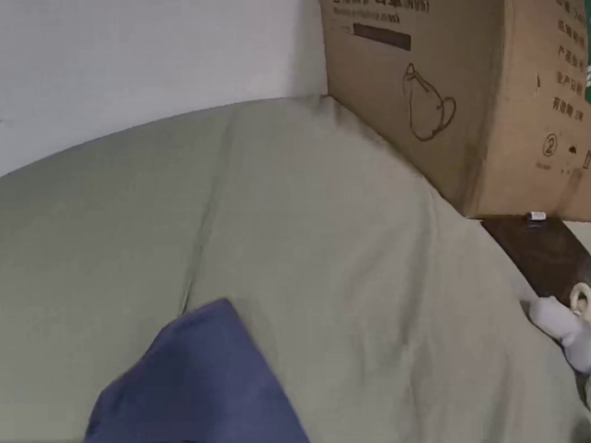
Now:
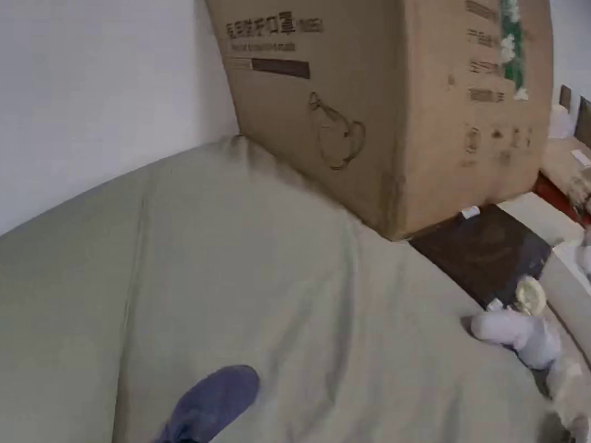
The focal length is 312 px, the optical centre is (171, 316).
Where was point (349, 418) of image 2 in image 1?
[416, 357]
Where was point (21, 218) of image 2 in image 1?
[94, 136]
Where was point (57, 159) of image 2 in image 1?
[141, 83]
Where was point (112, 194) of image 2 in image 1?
[193, 124]
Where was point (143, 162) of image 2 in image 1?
[227, 102]
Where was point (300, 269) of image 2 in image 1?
[381, 217]
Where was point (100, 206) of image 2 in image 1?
[180, 133]
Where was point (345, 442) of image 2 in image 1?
[411, 380]
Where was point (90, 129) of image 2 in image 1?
[179, 60]
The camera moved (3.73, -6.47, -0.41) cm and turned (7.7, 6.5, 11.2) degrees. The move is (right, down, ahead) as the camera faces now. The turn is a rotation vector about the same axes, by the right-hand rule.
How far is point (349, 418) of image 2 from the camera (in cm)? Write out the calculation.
Match in image 1: (416, 357)
Lens distortion: too large to triangulate
Estimated depth ~ 24.3 cm
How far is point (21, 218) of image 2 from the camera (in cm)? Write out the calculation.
Match in image 1: (94, 136)
Lens distortion: too large to triangulate
Estimated depth ~ 81.1 cm
